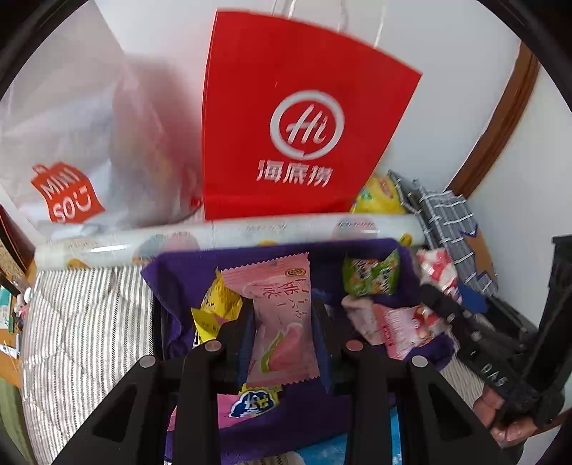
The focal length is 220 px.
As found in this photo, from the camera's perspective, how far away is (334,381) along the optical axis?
0.064 m

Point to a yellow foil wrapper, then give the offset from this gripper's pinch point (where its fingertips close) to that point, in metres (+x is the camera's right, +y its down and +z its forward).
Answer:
[215,311], offset (-0.056, 0.018, 0.043)

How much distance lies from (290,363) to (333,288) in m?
0.176

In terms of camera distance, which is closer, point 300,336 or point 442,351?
point 300,336

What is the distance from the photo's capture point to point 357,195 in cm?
31.3

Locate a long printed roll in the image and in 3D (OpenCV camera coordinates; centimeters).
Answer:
(229,236), at (-5.9, -1.3, 23.8)

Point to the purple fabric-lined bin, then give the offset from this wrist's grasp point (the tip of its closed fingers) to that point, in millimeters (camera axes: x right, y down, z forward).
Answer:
[186,272], offset (-104, -9, 91)

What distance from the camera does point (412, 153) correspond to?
0.402m

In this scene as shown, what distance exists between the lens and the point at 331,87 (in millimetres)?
177

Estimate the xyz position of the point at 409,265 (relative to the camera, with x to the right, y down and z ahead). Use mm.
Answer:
(195, 26, 297)

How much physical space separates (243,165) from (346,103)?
5.44 inches

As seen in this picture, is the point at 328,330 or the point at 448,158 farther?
the point at 448,158

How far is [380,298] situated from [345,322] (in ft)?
0.207

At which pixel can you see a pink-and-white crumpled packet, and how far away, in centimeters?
(390, 329), 21.8 centimeters

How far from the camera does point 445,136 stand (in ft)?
1.198

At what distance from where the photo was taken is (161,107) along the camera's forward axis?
222mm

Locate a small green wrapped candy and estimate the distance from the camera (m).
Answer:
(370, 277), 0.250 m

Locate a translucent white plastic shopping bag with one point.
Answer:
[72, 143]

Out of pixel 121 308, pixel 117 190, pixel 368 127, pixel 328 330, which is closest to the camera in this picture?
pixel 328 330

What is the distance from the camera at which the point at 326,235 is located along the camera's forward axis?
0.907ft

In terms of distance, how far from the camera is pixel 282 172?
257 mm

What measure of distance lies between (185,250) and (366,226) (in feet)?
0.792

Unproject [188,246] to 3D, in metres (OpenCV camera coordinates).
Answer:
(-0.101, -0.002, 0.222)
